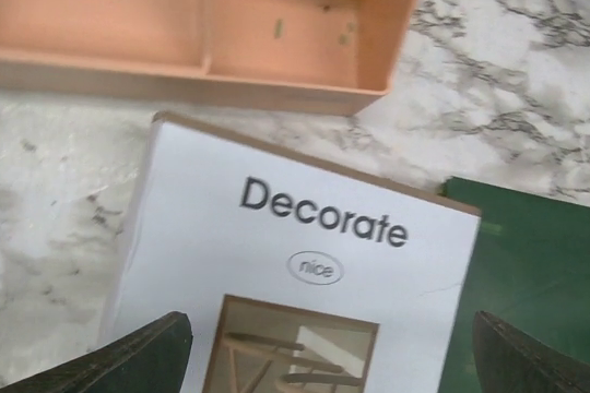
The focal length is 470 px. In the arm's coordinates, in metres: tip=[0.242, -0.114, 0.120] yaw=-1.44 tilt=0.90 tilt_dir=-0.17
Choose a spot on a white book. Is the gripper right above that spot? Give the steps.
White book: at (305, 255)
Spot straight below the gripper: (282, 300)
Offset right in the image ≈ 0.011 m
Offset up in the image ≈ 0.021 m
Image right, in the arm's axes = (cos(yaw), sin(yaw)) = (cos(-1.44), sin(-1.44)) = (0.130, -0.991)
Image up, in the arm's axes = (-sin(yaw), cos(yaw)) = (0.991, 0.130)
Move = offset right * image right + offset up * image up = 0.011 * (0.130, -0.991) + 0.021 * (0.991, 0.130) = (0.022, -0.008) m
Target = tip + move = (0.242, -0.114) + (0.022, -0.008) = (0.264, -0.122) m
Length of the move = sqrt(0.022^2 + (-0.008)^2) = 0.023 m
Lined up (within 0.02 m)? 0.023 >= 0.02, so no
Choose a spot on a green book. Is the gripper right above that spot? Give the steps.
Green book: at (585, 273)
Spot straight below the gripper: (282, 300)
Offset right in the image ≈ 0.166 m
Offset up in the image ≈ 0.009 m
Image right, in the arm's axes = (cos(yaw), sin(yaw)) = (cos(-1.44), sin(-1.44)) = (0.130, -0.991)
Image up, in the arm's axes = (-sin(yaw), cos(yaw)) = (0.991, 0.130)
Move = offset right * image right + offset up * image up = 0.166 * (0.130, -0.991) + 0.009 * (0.991, 0.130) = (0.030, -0.163) m
Target = tip + move = (0.242, -0.114) + (0.030, -0.163) = (0.272, -0.277) m
Length of the move = sqrt(0.030^2 + (-0.163)^2) = 0.166 m
Lined up (within 0.02 m)? 0.166 >= 0.02, so no
